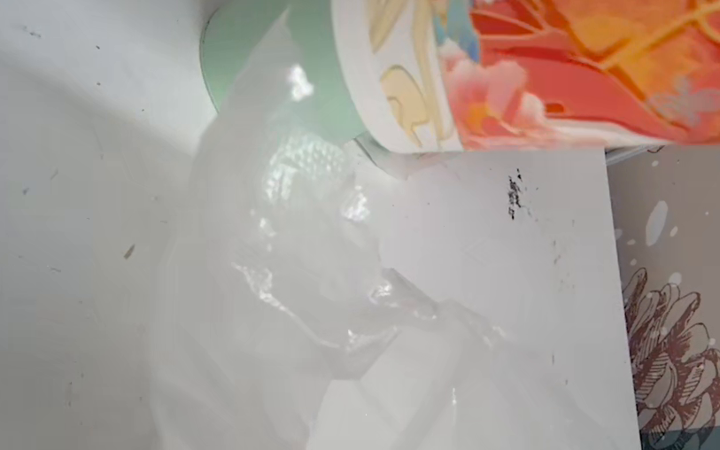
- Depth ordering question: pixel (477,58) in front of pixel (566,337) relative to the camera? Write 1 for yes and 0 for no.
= 1
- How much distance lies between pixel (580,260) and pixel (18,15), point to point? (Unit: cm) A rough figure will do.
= 63
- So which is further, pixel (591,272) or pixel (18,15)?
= pixel (591,272)
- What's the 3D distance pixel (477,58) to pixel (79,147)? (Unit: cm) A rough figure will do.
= 20
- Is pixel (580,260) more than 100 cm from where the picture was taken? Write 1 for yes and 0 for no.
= 0
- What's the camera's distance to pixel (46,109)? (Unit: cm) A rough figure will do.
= 29
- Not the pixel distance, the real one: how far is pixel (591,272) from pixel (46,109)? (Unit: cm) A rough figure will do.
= 64
